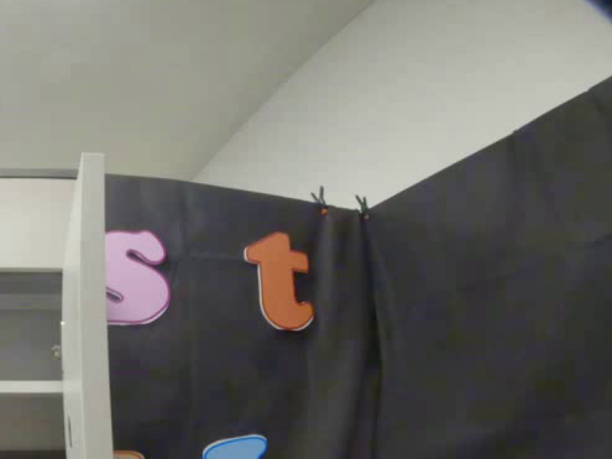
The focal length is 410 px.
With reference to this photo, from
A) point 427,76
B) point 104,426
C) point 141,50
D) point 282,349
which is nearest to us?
point 104,426

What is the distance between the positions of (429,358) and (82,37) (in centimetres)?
220.9

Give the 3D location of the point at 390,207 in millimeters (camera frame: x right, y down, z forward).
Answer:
(284, -92, 1325)

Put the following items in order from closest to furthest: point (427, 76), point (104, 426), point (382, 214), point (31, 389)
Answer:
point (104, 426), point (31, 389), point (382, 214), point (427, 76)

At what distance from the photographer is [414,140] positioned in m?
1.585

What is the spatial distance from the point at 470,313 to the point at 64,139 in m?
2.565

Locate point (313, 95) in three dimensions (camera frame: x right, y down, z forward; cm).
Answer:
(10.6, -88.5, 227.0)

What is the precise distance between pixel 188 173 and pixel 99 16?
1.709 m

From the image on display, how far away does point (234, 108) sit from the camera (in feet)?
8.639

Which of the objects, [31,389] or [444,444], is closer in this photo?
[31,389]

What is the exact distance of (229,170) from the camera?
8.949 feet

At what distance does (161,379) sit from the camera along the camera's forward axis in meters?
0.692

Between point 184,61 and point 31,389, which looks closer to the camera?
point 31,389

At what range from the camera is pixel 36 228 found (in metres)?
0.409

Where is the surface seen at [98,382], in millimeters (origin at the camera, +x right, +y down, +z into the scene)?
(-97, 82, 157)

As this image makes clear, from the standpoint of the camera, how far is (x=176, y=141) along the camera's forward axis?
2.746 m

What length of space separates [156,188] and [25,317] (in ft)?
1.721

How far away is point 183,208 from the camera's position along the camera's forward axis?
97.8 centimetres

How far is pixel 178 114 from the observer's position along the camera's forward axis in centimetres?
251.3

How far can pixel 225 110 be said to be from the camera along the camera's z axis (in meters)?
2.629

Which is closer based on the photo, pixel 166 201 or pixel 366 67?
pixel 166 201

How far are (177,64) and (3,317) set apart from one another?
2.072 m

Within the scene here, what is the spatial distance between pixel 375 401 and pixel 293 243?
53.0cm
